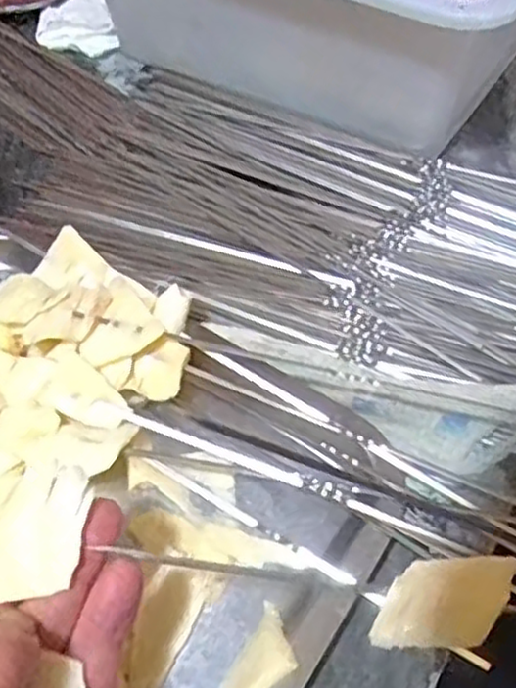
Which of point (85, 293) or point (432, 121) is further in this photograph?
point (432, 121)

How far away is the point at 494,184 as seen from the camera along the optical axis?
45.5cm

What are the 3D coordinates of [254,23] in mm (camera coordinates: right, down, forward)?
(-3, -210, 462)

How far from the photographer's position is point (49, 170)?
18.63 inches

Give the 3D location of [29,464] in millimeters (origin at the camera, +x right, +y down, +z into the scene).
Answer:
(-102, 53, 337)

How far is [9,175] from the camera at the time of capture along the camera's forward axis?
473 mm

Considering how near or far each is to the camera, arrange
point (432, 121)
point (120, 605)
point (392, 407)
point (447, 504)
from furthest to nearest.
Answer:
point (432, 121)
point (392, 407)
point (447, 504)
point (120, 605)

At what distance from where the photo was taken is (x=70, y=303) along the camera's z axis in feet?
1.203

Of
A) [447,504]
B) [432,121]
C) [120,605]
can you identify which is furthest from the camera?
[432,121]

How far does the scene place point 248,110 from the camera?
1.662 ft

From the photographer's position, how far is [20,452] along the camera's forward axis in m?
0.337

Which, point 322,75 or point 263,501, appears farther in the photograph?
point 322,75

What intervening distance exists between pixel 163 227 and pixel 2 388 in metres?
0.139

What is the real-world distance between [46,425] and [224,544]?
9.7 cm

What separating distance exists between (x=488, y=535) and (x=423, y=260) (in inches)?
6.43

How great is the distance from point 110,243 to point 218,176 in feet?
0.273

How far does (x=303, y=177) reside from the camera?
464 mm

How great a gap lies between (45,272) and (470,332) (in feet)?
0.749

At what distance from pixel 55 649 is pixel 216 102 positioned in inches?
15.09

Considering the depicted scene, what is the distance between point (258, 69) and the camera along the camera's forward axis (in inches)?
19.49

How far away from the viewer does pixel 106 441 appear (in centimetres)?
34.2

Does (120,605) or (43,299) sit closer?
(120,605)

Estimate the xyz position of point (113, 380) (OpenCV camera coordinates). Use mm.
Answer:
(-69, 17, 356)
